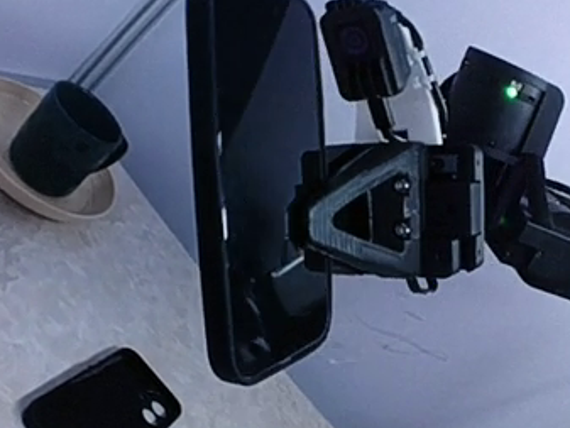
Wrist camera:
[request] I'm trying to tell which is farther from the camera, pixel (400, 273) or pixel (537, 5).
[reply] Pixel (537, 5) is deeper.
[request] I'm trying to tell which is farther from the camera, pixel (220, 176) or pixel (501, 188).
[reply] Pixel (501, 188) is deeper.
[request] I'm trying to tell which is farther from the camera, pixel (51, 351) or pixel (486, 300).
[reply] Pixel (486, 300) is deeper.
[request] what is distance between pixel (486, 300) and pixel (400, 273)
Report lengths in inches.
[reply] Straight line: 19.5 inches.
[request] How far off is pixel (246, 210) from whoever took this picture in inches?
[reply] Roughly 8.3 inches.
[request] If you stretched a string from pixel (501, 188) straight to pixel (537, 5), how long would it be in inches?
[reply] Looks like 17.9 inches.
